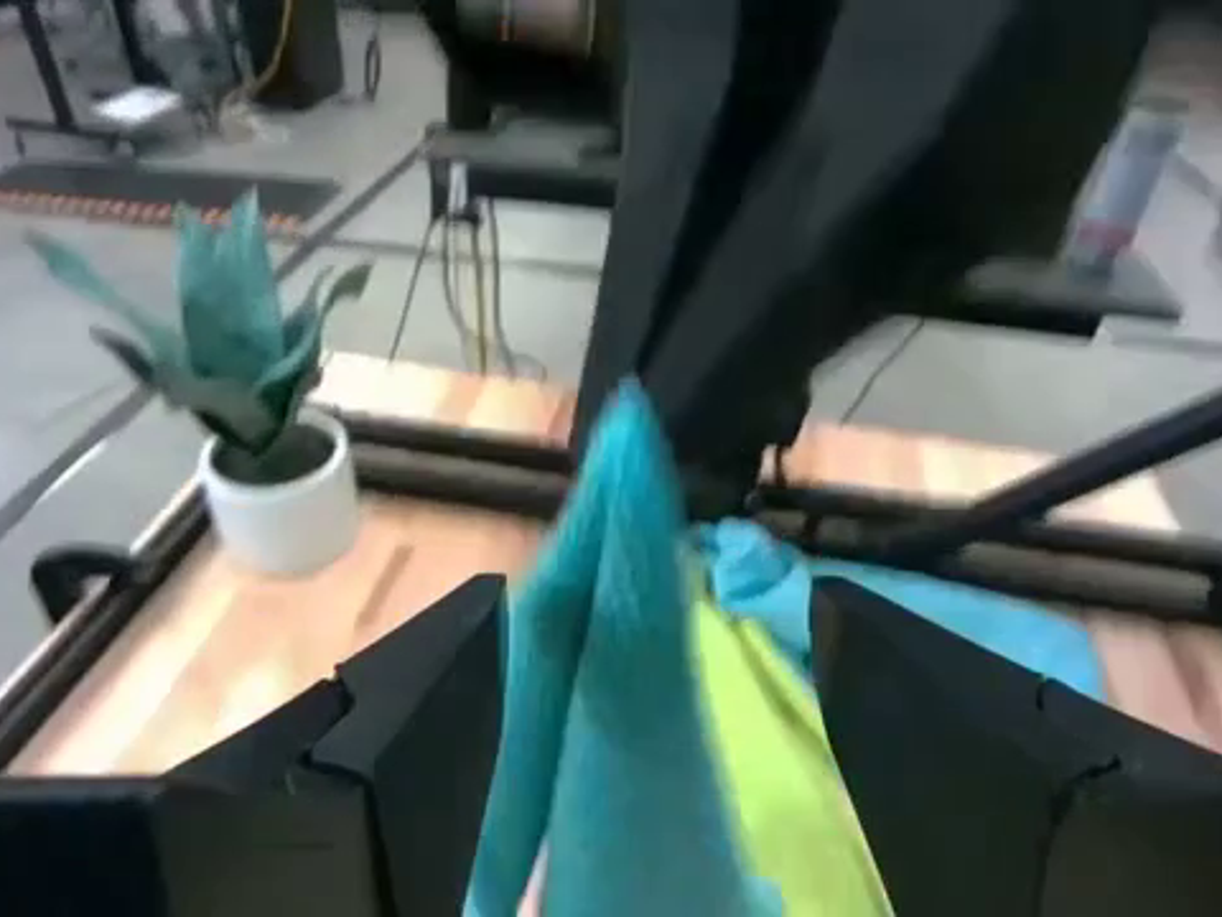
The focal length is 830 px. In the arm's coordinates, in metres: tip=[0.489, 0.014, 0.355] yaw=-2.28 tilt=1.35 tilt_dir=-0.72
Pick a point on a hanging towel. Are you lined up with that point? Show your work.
Hanging towel: pixel (591, 640)
Going straight down, the gripper lands at: (661, 609)
Offset right in the image ≈ -0.009 m
Offset up in the image ≈ -0.001 m
Image right, in the arm's axes = (cos(yaw), sin(yaw)) = (cos(-2.28), sin(-2.28)) = (-0.651, -0.759)
Image up, in the arm's axes = (-sin(yaw), cos(yaw)) = (0.759, -0.651)
Move = offset right × image right + offset up × image up = -0.009 × (-0.651, -0.759) + (-0.001) × (0.759, -0.651) = (0.005, 0.007) m
New position = tip + move = (0.489, 0.014) + (0.005, 0.007) = (0.494, 0.021) m
Length of the move = √(0.005² + 0.007²) = 0.009 m
Lined up (within 0.02 m)? 0.009 < 0.02, so yes
